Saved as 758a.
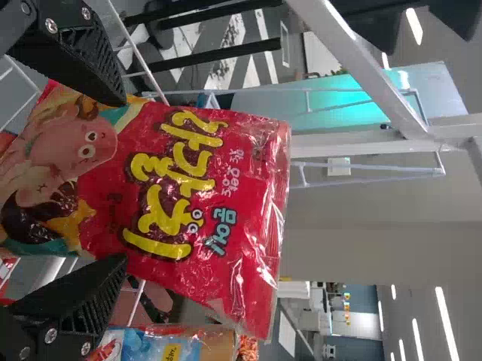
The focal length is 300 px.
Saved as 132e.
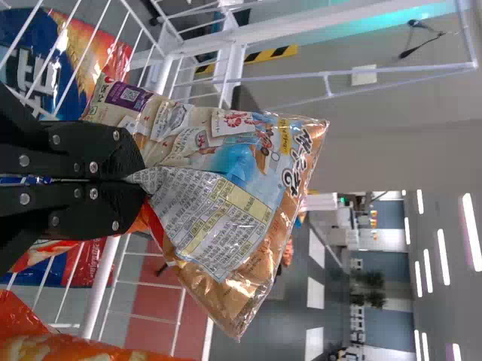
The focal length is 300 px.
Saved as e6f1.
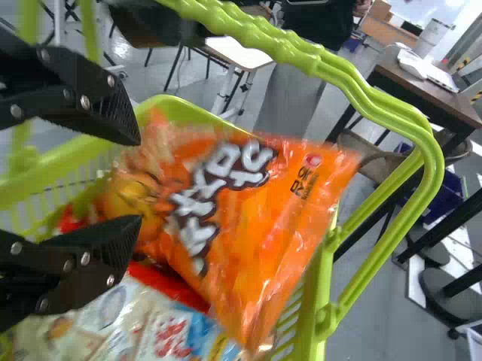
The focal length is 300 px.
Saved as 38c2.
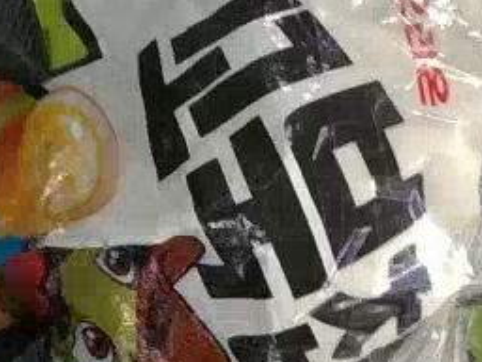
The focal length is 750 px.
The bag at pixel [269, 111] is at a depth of 16.1 cm.
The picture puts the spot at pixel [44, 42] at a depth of 17.4 cm.
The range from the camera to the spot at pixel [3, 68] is 16.1 cm.
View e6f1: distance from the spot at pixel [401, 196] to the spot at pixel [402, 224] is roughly 101.5 cm
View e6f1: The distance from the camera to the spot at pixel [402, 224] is 19.8 cm.
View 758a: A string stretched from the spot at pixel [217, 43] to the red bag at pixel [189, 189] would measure 330.1 cm.
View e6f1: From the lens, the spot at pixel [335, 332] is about 130.0 cm away.
